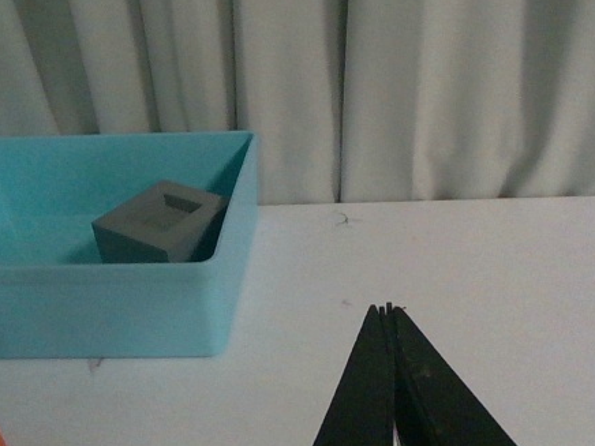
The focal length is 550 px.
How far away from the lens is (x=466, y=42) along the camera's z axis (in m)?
0.53

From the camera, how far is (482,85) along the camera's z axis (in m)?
0.55

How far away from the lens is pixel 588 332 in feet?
1.48

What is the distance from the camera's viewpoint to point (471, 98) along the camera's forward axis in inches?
22.19

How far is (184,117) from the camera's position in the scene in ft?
1.93

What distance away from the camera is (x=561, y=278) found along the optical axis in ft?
1.67

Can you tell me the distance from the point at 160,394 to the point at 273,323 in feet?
0.36

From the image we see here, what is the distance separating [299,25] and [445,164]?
0.23 m

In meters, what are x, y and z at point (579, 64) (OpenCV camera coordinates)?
(0.283, -0.159, 0.523)

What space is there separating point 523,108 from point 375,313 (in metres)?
0.55

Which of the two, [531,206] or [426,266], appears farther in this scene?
[531,206]

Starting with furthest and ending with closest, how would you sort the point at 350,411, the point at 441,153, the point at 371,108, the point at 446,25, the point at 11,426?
the point at 441,153
the point at 371,108
the point at 446,25
the point at 11,426
the point at 350,411

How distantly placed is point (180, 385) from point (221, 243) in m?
0.12

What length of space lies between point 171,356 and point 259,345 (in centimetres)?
7.2

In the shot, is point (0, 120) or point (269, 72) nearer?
point (269, 72)

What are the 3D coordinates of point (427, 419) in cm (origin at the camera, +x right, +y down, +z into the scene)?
(1.7, 2.5, 7.1)

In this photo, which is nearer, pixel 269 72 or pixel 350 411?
pixel 350 411

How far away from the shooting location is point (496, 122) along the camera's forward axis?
0.58 metres

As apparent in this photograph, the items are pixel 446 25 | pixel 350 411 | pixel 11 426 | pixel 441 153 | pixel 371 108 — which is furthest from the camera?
pixel 441 153

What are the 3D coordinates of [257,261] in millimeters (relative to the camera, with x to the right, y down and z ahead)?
(-40, 38, 557)

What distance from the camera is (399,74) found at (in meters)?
0.54

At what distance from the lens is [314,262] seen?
55.0 cm

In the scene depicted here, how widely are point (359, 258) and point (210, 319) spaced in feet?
0.62
